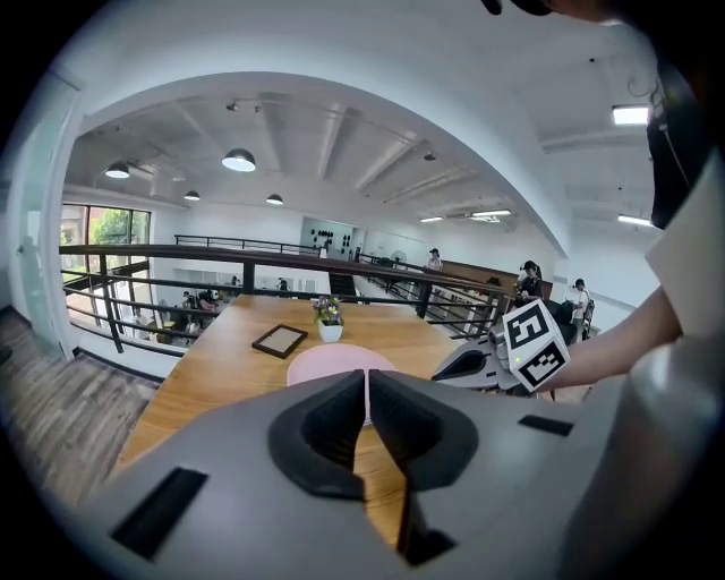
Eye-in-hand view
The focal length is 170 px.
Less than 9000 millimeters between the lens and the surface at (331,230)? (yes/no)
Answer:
yes
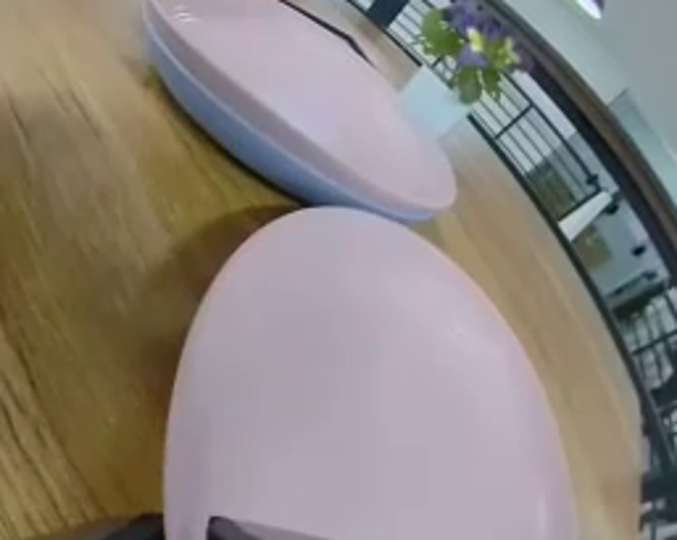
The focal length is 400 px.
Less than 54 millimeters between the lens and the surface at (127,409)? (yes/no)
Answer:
no
